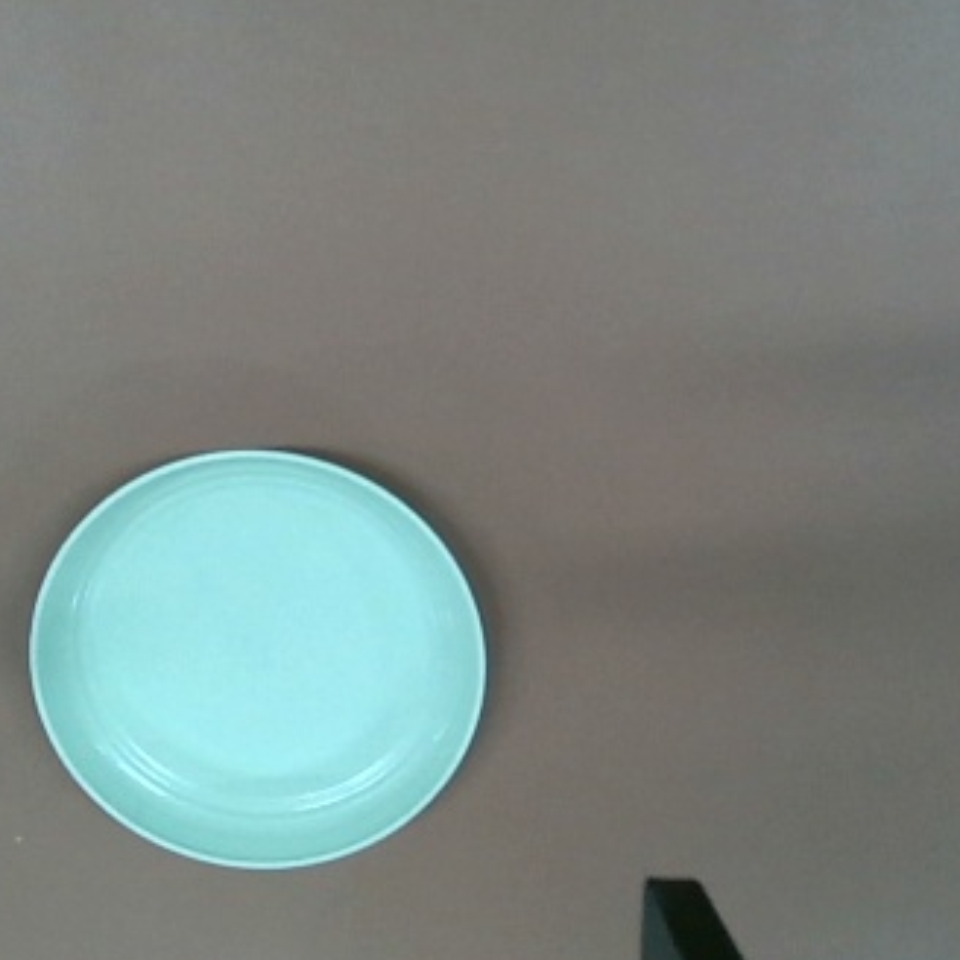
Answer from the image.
**Question:** Does the TCP fall short of the green plate at 261,660 after 0.2 m along its heading?
**Answer:** yes

**Question:** By how much, and which way, is the green plate at 261,660 off to the side of the gripper, in meters? Tell me briefly.
**Answer:** Probably 0.046 m left.

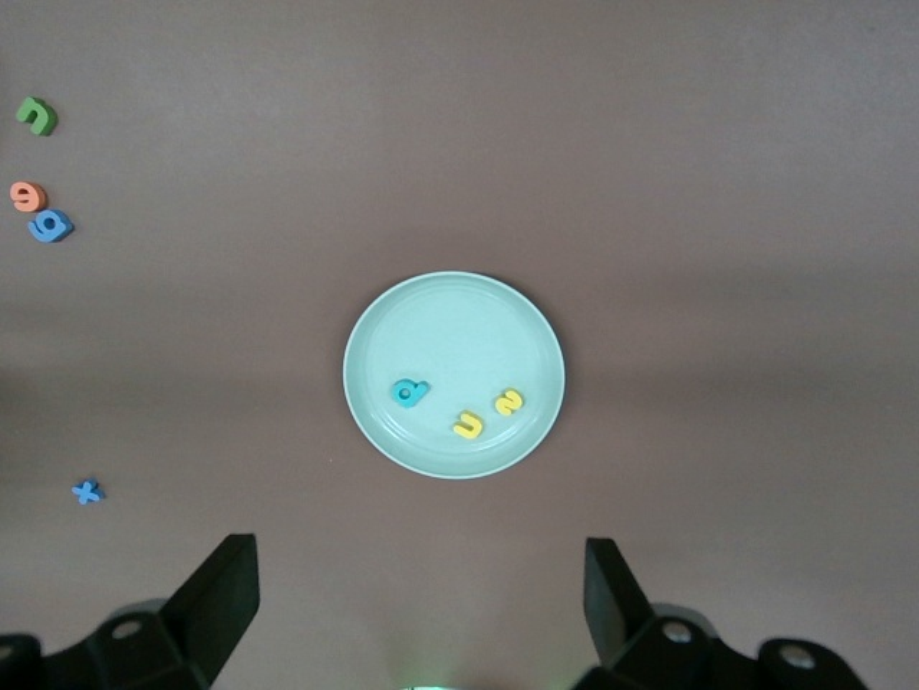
**Question:** Does the TCP fall short of the green plate at 474,309 after 0.8 m along its heading?
**Answer:** no

**Question:** By how much, and which way, is the green plate at 474,309 off to the side of the gripper, in meters? Tell me briefly.
**Answer:** Probably 0.024 m right.

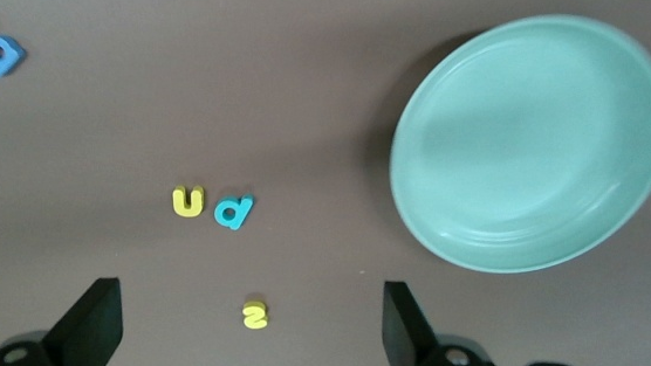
**Question:** Does the TCP fall short of the green plate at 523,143 after 0.24 m along its heading?
**Answer:** no

**Question:** By how much, and which way, is the green plate off to the side of the gripper, in meters? Tell me briefly.
**Answer:** Probably 0.194 m right.

